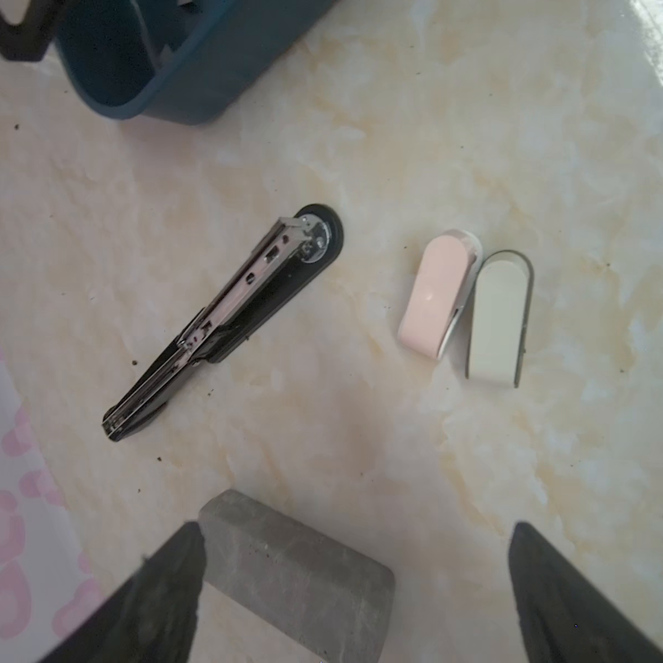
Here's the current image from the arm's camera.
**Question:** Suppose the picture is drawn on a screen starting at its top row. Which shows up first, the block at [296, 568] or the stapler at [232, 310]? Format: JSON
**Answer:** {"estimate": "the stapler"}

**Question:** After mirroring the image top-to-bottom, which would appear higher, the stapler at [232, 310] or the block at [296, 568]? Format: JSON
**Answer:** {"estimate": "the block"}

